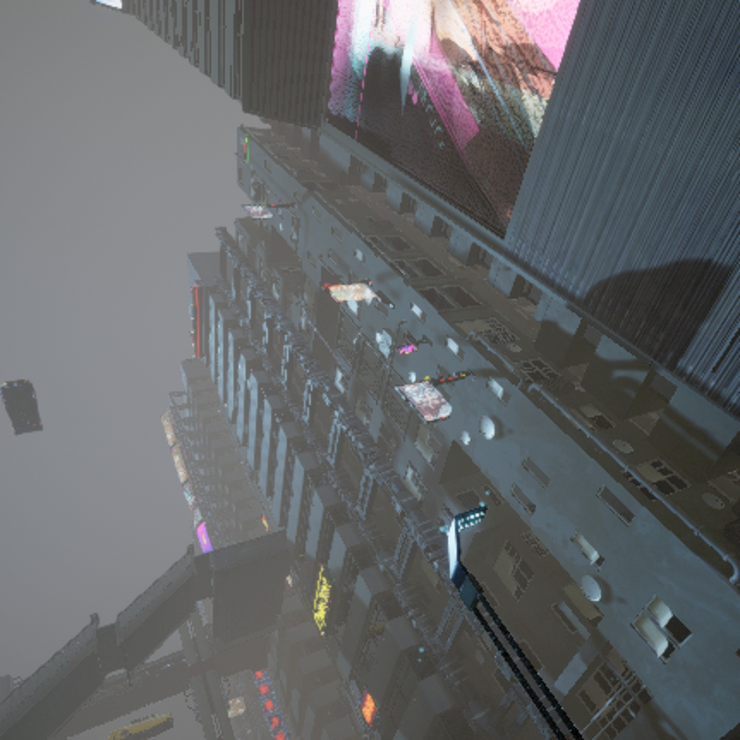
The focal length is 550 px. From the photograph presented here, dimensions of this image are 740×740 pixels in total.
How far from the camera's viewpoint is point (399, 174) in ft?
73.2

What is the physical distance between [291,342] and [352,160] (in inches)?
452

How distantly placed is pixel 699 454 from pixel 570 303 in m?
5.92

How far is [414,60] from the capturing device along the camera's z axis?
4654cm

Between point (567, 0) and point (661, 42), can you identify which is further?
point (567, 0)

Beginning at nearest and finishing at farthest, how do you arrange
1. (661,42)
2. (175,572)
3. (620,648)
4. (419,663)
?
(661,42) < (620,648) < (419,663) < (175,572)

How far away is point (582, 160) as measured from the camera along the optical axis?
575 inches

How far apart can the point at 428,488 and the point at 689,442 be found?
13017 millimetres

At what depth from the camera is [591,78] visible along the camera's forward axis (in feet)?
46.0

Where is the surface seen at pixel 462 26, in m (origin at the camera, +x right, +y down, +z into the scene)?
(6.82, -25.25, 40.78)

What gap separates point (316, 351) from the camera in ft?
124

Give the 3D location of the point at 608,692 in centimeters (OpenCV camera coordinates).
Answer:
(869, 1178, 1989)

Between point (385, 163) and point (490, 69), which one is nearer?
point (385, 163)

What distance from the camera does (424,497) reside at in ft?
90.5

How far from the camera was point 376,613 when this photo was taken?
2790 centimetres

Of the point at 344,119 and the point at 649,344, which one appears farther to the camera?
the point at 344,119

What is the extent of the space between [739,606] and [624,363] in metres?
7.47

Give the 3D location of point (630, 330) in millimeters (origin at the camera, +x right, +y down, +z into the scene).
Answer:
(6678, -997, 14087)

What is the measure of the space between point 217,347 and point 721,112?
4483cm

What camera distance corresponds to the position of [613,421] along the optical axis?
64.3 ft

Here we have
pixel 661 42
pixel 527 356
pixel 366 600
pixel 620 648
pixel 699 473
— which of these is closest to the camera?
pixel 661 42

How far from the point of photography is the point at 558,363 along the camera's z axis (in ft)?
66.6

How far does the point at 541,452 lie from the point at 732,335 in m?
8.74
